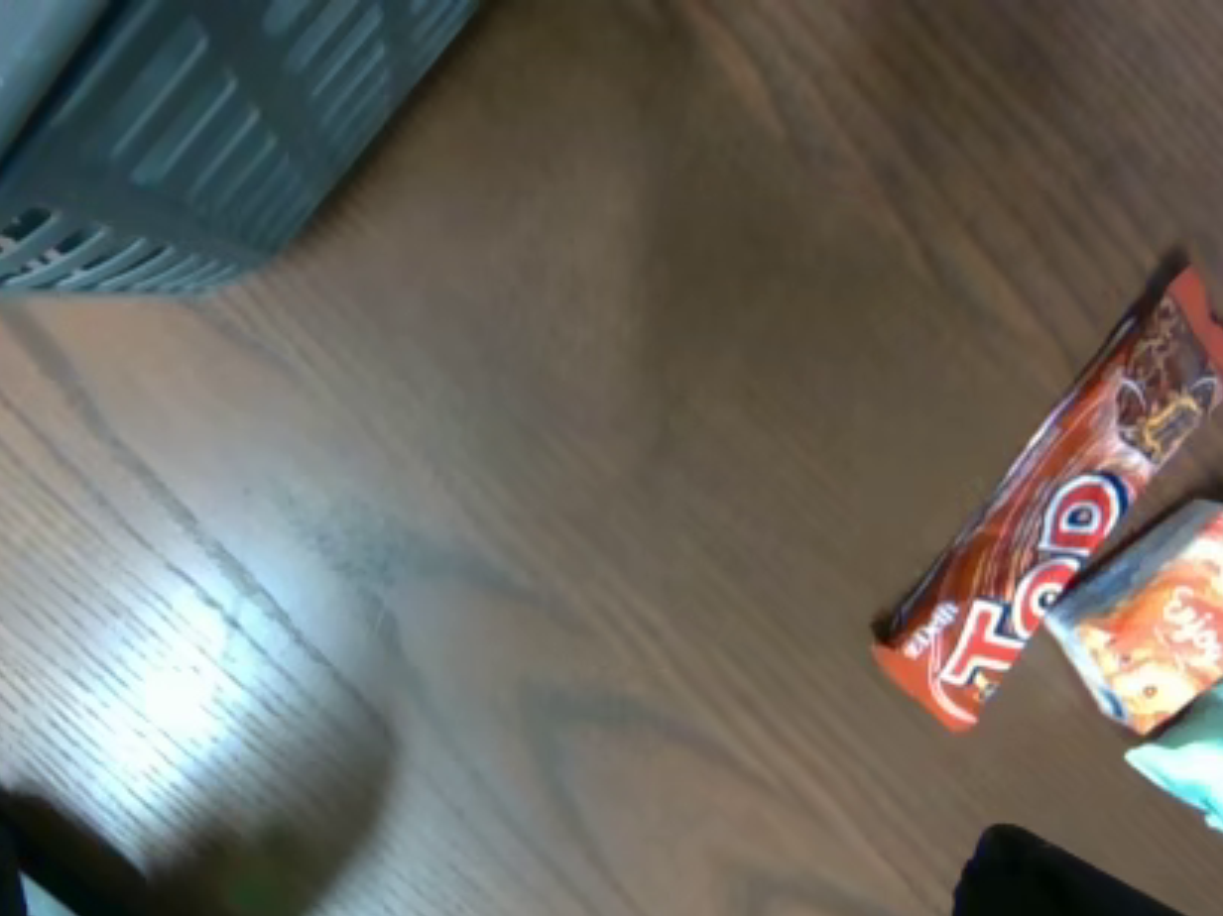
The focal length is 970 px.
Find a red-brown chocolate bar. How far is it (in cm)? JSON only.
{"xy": [1164, 373], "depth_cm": 33.6}
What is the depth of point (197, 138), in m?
0.197
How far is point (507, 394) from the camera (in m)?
0.358
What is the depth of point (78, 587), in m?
0.368
